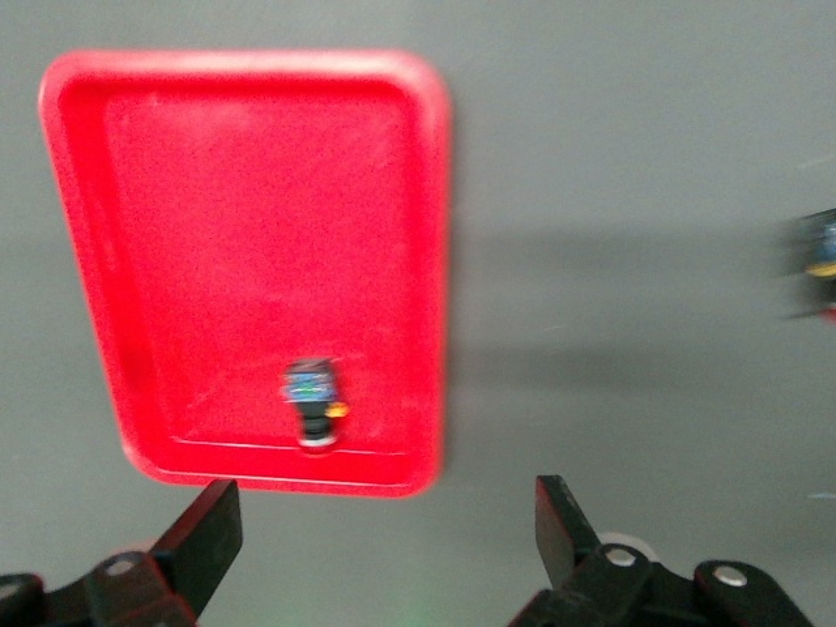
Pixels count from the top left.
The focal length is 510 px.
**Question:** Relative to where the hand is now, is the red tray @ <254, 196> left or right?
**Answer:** Confirmed: left.

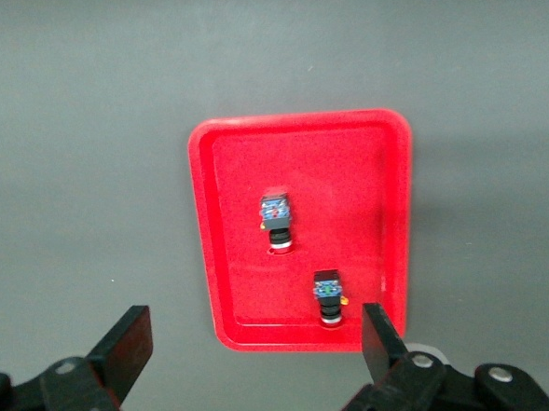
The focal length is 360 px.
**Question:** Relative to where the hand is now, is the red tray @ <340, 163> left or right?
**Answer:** Confirmed: right.

